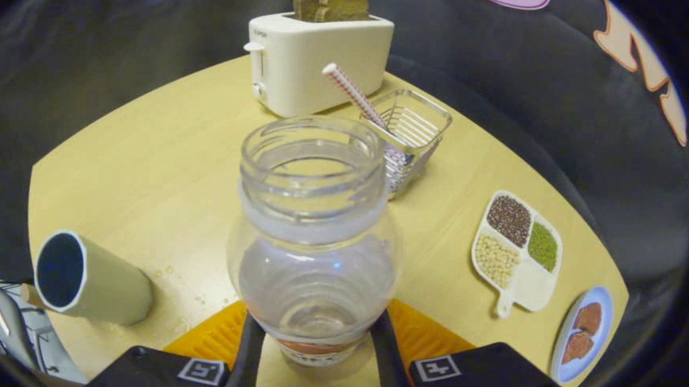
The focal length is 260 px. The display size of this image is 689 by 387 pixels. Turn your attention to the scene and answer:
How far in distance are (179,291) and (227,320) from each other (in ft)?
0.57

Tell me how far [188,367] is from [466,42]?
0.75 m

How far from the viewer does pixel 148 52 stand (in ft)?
1.37

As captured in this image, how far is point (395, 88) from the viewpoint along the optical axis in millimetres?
501

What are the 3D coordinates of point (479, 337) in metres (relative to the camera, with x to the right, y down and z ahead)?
(0.152, 0.177, 0.214)

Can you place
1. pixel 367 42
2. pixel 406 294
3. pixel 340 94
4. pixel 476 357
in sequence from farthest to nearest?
pixel 340 94
pixel 367 42
pixel 406 294
pixel 476 357

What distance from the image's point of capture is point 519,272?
0.809 ft

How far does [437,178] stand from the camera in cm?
34.9

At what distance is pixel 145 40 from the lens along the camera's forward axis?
38.6 cm

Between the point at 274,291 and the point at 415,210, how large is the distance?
0.26 metres

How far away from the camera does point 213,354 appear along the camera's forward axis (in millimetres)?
74

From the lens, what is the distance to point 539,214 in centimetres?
30.8

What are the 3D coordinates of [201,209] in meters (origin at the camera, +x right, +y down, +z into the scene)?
(-0.176, 0.022, 0.288)

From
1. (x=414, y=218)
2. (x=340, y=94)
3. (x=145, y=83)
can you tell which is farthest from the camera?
(x=145, y=83)

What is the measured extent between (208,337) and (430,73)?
30.57 inches

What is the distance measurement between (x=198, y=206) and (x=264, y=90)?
0.23 metres

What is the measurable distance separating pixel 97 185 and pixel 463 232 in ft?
1.83

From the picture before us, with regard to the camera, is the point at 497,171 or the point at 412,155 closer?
the point at 412,155

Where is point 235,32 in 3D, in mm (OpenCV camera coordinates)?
(-302, -549, 573)

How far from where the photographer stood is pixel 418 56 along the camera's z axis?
62.1 centimetres

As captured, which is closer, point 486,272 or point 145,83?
point 486,272

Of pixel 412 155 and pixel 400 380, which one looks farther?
pixel 412 155

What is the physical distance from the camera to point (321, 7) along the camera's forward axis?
0.950 feet
